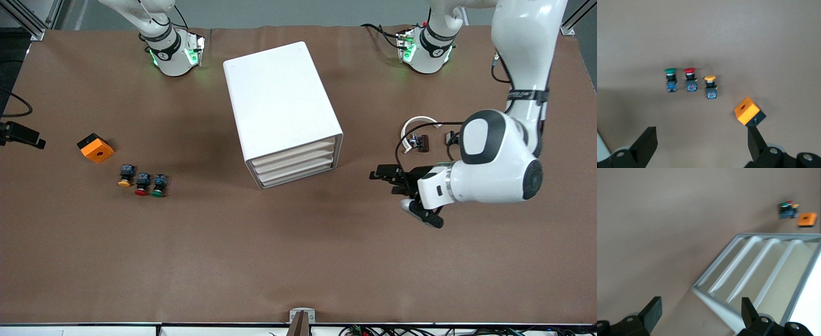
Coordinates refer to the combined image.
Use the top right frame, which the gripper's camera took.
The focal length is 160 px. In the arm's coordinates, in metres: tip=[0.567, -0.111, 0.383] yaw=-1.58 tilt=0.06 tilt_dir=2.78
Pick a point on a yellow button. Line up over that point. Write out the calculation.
Yellow button: pixel (710, 85)
Where the gripper would land: (710, 70)
Offset right in the image ≈ 0.000 m
Offset up in the image ≈ -0.047 m
Image right, in the arm's axes = (cos(yaw), sin(yaw)) = (cos(-1.58), sin(-1.58)) = (-0.009, -1.000)
Image up, in the arm's axes = (-sin(yaw), cos(yaw)) = (1.000, -0.009)
Move = offset right · image right + offset up · image up = 0.000 · (-0.009, -1.000) + (-0.047) · (1.000, -0.009) = (-0.047, 0.000) m
Target = tip + move = (0.567, -0.111) + (-0.047, 0.000) = (0.520, -0.111) m
Length of the move = √((-0.047)² + 0.000²) = 0.047 m
Lined up before the move (within 0.02 m)? 0.047 ≥ 0.02, so no
